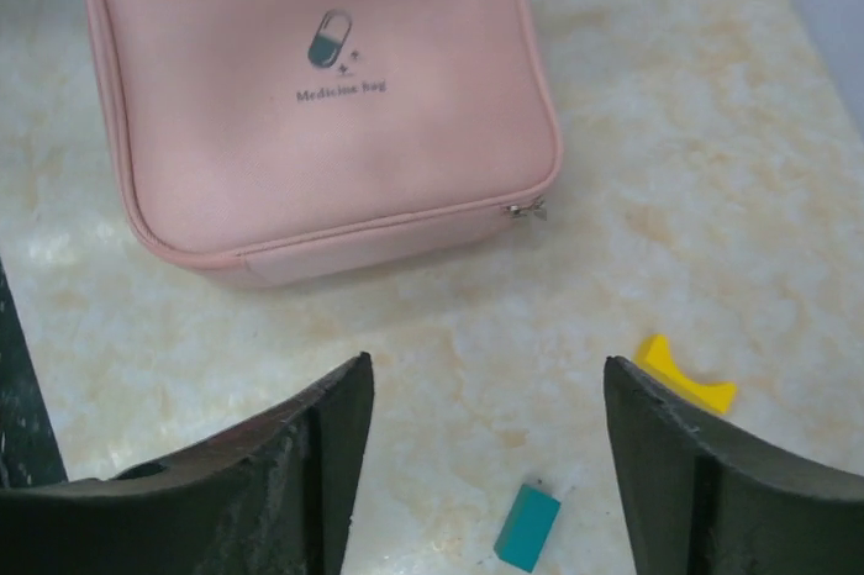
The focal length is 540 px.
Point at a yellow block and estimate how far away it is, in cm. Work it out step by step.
Location: (711, 395)
Opposite edges: (642, 344), (730, 406)
Size in pixels = √((730 - 642)² + (406 - 344)²) = 108 px
True size ≈ 8.1 cm
Depth = focal length · true size / size in pixels = 540 · 8.1 / 108 = 40.5 cm
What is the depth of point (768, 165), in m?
0.48
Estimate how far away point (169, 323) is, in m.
0.37
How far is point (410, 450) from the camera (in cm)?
37.9
